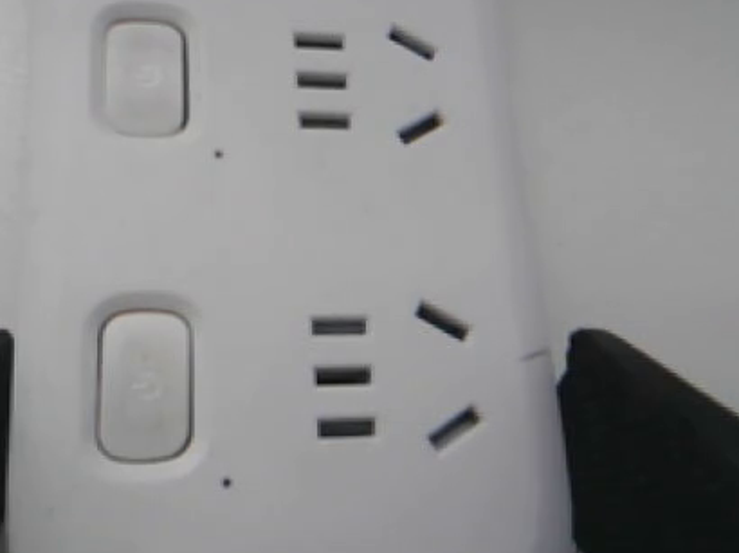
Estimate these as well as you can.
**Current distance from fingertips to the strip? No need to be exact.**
Roughly 3 centimetres.

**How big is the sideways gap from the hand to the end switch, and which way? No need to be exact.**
2 centimetres left.

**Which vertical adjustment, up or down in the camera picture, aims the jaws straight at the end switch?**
Up.

